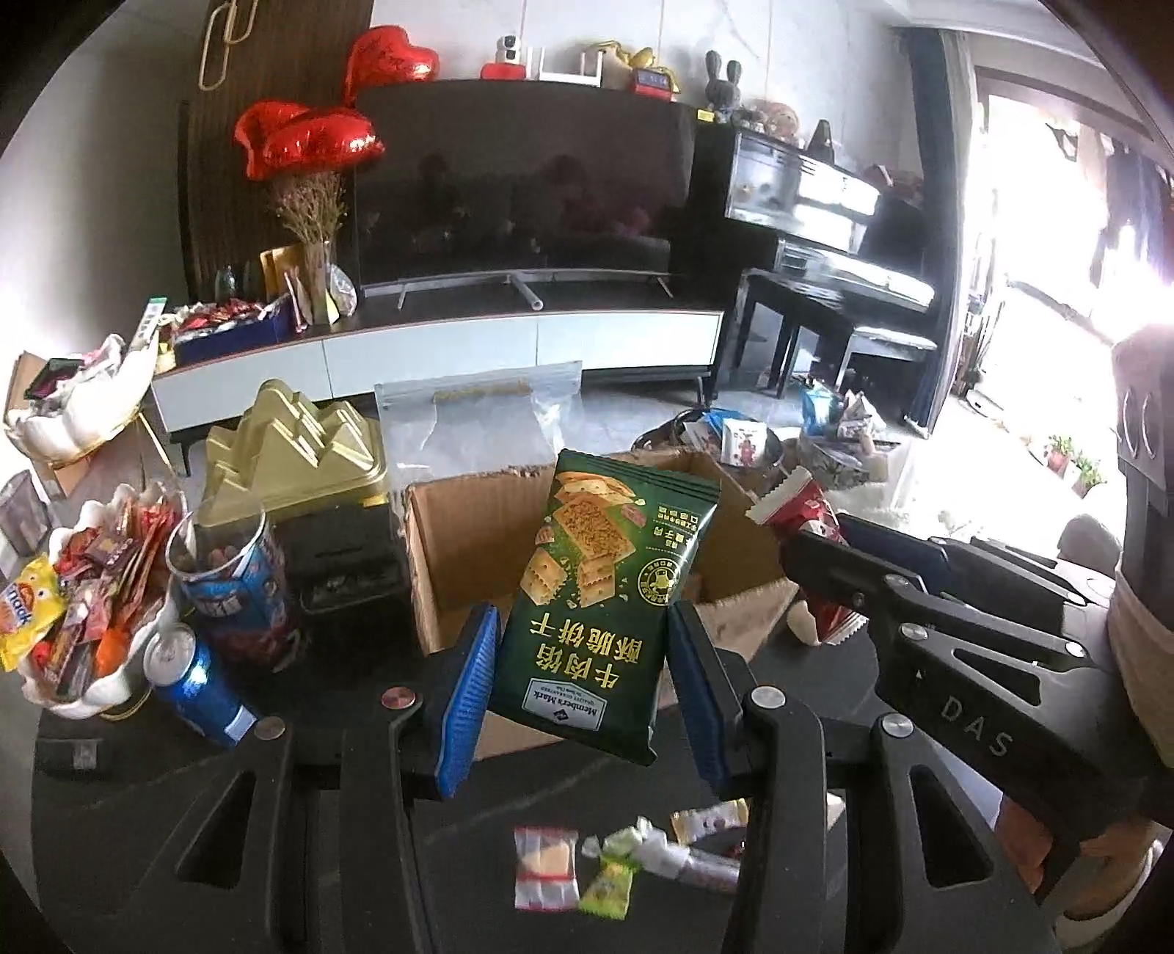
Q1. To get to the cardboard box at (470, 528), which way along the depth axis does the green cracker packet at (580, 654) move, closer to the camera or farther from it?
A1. farther

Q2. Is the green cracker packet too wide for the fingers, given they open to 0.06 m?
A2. no

